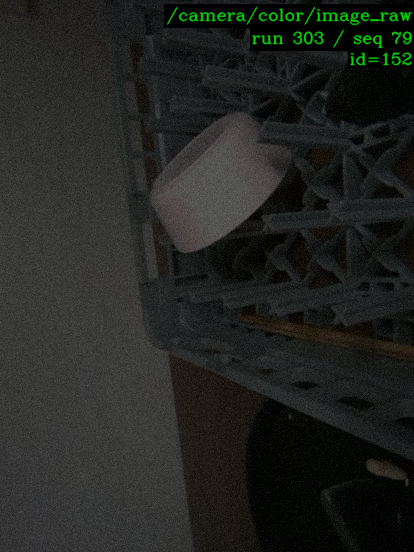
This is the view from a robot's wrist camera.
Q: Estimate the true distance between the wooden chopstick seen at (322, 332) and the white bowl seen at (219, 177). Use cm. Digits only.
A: 14.3
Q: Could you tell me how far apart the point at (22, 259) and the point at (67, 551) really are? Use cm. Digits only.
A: 46.4
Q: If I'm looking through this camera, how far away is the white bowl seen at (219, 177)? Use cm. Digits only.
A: 26.2
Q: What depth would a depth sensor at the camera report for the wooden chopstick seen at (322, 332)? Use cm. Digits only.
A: 29.3
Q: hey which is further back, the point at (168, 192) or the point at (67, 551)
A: point at (67, 551)
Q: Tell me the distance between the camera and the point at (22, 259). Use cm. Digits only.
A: 52.9
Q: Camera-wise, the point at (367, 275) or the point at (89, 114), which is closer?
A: point at (367, 275)
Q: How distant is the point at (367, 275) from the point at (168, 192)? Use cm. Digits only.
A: 15.4
